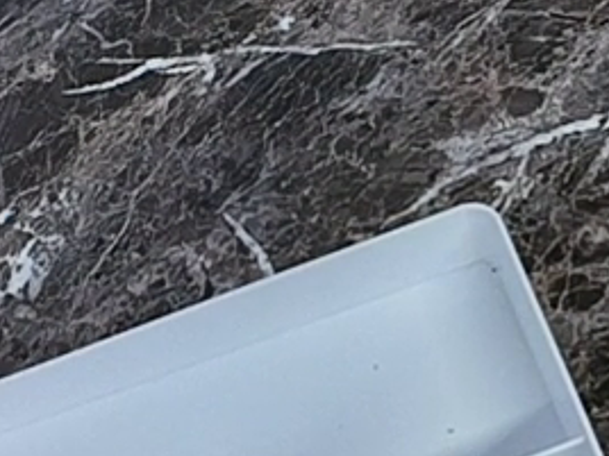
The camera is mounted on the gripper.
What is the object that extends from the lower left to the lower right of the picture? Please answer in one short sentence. It is a white, tray-like object with a raised rim and a rounded corner.
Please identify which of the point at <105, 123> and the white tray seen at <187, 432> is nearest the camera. The white tray seen at <187, 432>
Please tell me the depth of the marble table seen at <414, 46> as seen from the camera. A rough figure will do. Approximately 32 centimetres
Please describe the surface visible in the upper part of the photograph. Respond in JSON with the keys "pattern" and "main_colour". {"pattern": "marble-like veining", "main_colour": "dark brown"}
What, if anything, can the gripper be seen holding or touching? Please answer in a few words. Nothing; no gripper is visible.
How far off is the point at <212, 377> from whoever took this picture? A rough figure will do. Approximately 27 centimetres
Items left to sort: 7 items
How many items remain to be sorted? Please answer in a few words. 7 items
